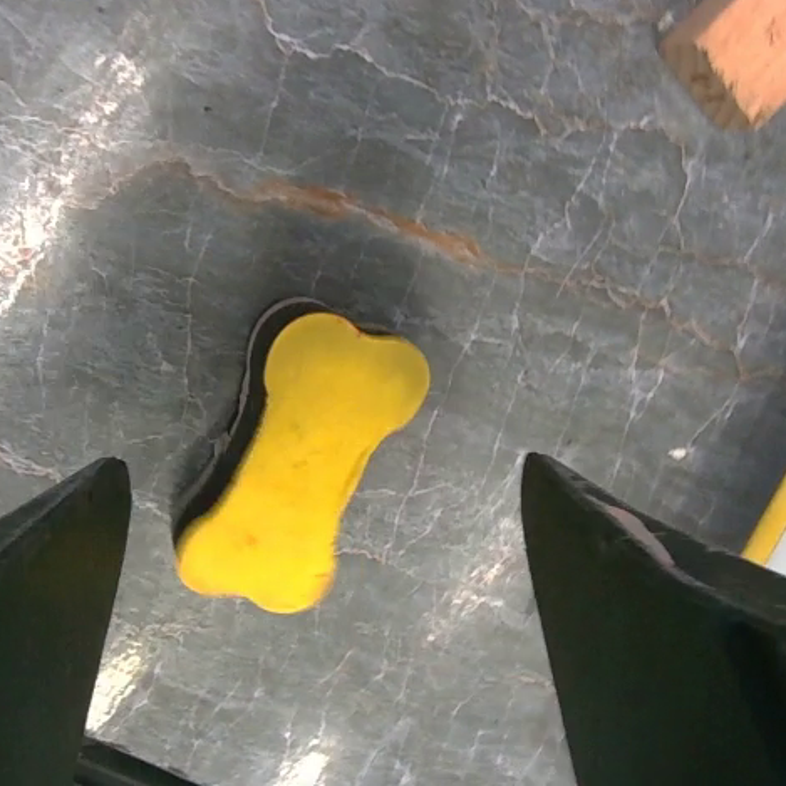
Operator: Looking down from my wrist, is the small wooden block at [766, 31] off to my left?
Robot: no
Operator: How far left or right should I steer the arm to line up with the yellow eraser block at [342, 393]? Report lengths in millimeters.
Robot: Should be 4 mm to the right.
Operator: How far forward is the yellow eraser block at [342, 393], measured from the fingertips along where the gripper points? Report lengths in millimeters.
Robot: About 16 mm, forward only.
